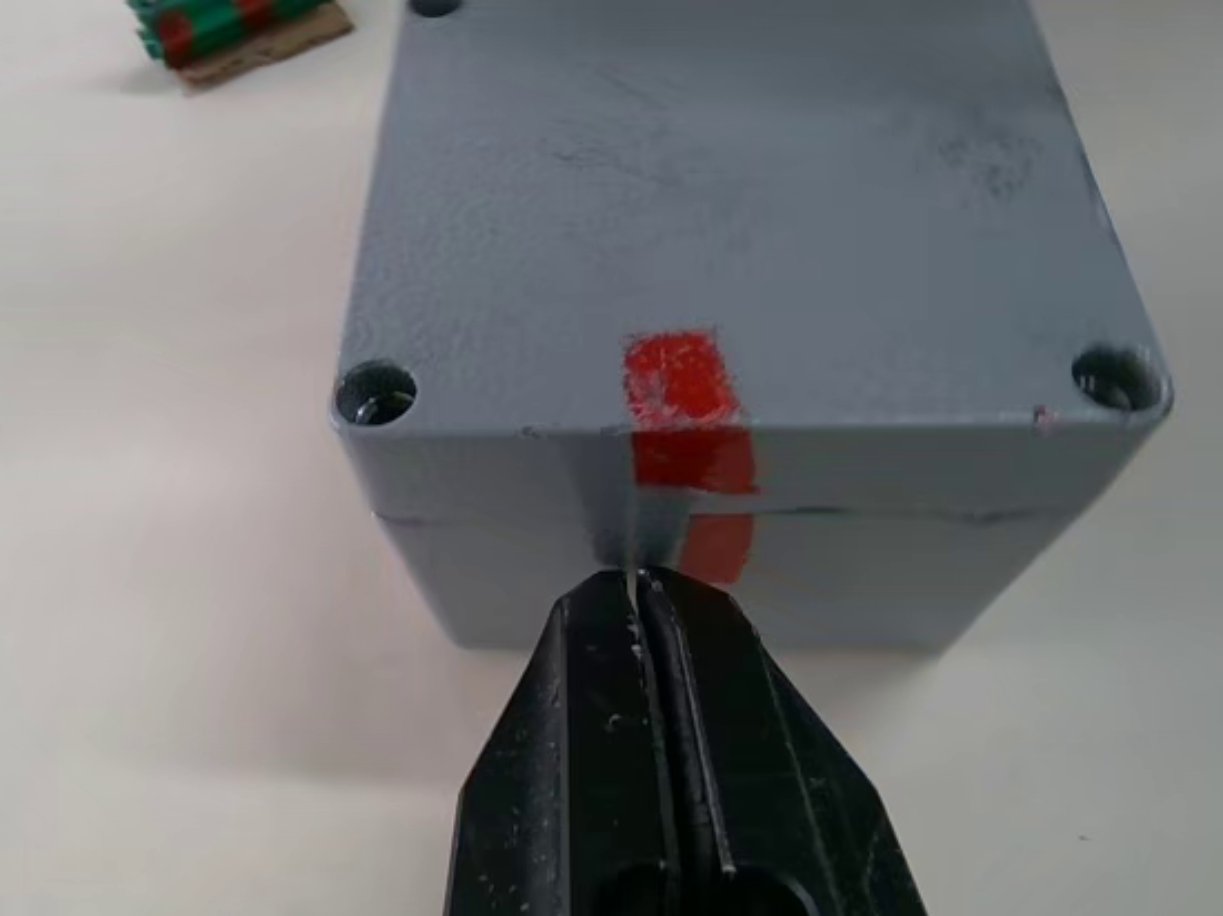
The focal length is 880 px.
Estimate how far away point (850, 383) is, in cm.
7.8
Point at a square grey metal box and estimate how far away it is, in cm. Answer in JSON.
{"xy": [814, 579], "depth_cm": 10.4}
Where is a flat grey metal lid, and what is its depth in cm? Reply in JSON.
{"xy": [726, 221], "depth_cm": 8.9}
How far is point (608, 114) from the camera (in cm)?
9.7
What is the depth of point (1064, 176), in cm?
8.8
